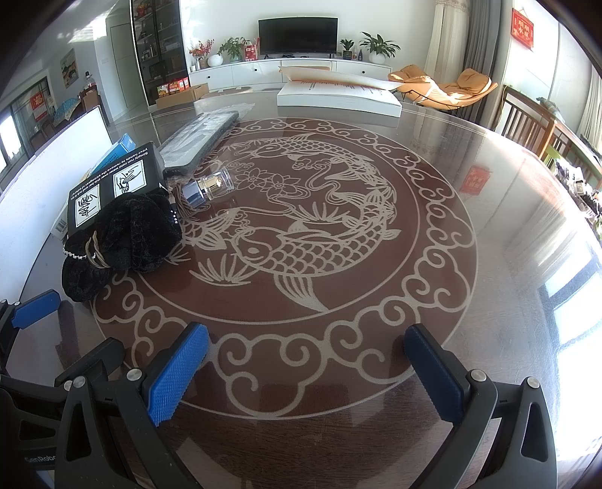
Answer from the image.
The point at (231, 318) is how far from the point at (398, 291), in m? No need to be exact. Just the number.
0.10
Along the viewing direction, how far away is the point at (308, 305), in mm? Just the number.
122
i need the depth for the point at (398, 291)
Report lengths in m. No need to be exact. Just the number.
0.13
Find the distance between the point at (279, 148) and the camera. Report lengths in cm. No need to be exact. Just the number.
22
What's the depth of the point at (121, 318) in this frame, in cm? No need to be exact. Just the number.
11
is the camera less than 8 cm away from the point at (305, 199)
no
